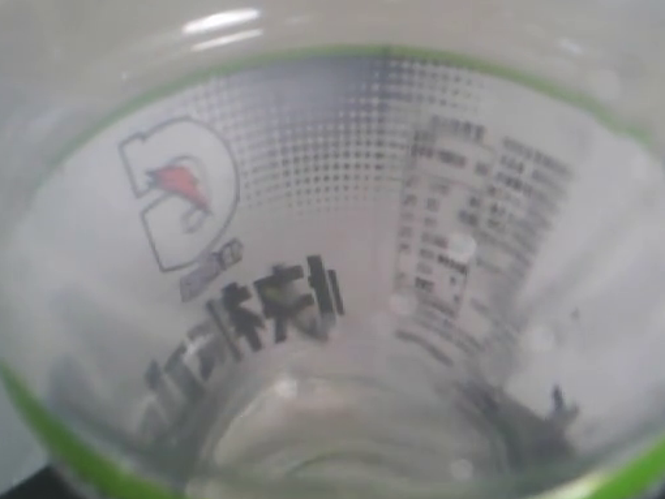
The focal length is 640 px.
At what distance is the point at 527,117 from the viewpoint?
30.7cm

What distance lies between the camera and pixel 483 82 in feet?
1.02

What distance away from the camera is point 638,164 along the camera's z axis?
30.3 centimetres

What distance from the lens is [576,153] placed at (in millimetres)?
302

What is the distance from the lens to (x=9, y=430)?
216 millimetres

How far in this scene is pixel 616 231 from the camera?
0.927ft

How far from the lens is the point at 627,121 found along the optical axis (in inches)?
12.60

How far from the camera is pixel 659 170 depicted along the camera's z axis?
303 mm

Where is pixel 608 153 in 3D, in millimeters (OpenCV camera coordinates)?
(132, -46, 304)

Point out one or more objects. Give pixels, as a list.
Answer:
- bottle (360, 288)
